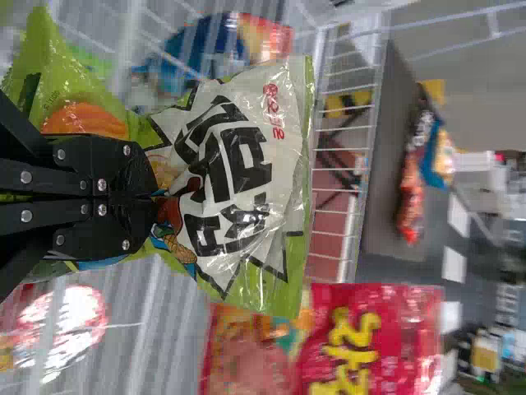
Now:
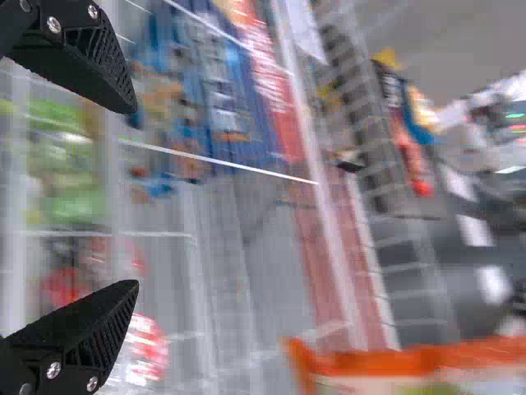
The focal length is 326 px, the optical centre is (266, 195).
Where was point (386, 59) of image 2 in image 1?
[434, 90]
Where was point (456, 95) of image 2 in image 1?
[489, 145]
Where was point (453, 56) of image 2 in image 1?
[501, 110]
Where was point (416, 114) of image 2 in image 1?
[436, 159]
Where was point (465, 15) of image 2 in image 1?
out of view
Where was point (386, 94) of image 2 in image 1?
[417, 132]
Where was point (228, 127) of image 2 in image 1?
hidden
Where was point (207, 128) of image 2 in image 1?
hidden
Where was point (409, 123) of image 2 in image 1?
[426, 165]
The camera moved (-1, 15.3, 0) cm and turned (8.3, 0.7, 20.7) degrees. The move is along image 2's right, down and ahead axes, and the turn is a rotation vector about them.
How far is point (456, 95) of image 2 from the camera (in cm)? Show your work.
Match in image 1: (489, 145)
Lens distortion: small
Without the rotation = (489, 145) rotated by (-8.3, -0.7, -20.7) degrees = (455, 120)
Disparity in y = 120 - 95 = 25 px
Pixels from centre = 120 - 195 = -75 px
Depth = (focal length · move down - pixels from centre · move ahead) / disparity = (326 · 15.3 - (-75) · 0) / 25 = (4987.8 - 0) / 25 = 4987.8 / 25 = 199.5 cm
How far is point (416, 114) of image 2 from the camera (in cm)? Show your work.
Match in image 1: (436, 159)
Lens distortion: small
Without the rotation = (436, 159) rotated by (-8.3, -0.7, -20.7) degrees = (413, 150)
Disparity in y = 150 - 114 = 36 px
Pixels from centre = 150 - 195 = -45 px
Depth = (focal length · move down - pixels from centre · move ahead) / disparity = (326 · 15.3 - (-45) · 0) / 36 = (4987.8 - 0) / 36 = 4987.8 / 36 = 138.6 cm
